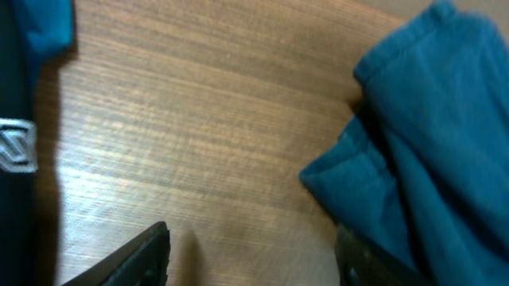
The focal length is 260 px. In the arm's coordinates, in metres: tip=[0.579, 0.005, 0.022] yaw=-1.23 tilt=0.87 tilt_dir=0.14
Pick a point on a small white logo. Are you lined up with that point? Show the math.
Small white logo: at (18, 162)
Spot straight below the gripper: (237, 238)
Offset right in the image ~ -0.090 m
Offset up in the image ~ 0.024 m
Image right, in the arm's axes = (cos(yaw), sin(yaw)) = (cos(-1.23), sin(-1.23)) = (0.334, -0.942)
Image up, in the arm's axes = (-sin(yaw), cos(yaw)) = (0.942, 0.334)
Move = offset right * image right + offset up * image up = -0.090 * (0.334, -0.942) + 0.024 * (0.942, 0.334) = (-0.007, 0.093) m
New position = tip + move = (0.579, 0.005) + (-0.007, 0.093) = (0.572, 0.098) m
Distance to move = sqrt((-0.007)**2 + 0.093**2) = 0.093 m
Lined up (within 0.02 m)? 0.093 >= 0.02, so no
